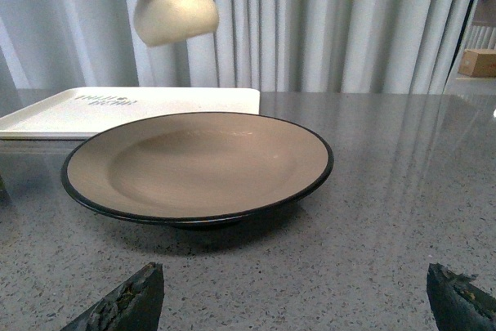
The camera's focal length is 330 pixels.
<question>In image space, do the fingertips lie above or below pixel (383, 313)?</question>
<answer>above</answer>
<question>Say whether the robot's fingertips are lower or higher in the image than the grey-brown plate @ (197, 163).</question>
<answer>lower</answer>
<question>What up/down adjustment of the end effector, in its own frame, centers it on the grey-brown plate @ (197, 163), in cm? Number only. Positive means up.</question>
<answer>-6.1</answer>
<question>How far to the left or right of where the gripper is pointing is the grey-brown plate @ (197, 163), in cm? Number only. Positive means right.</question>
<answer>-7.3</answer>
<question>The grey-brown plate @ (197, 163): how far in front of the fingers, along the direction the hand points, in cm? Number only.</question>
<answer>22.3</answer>
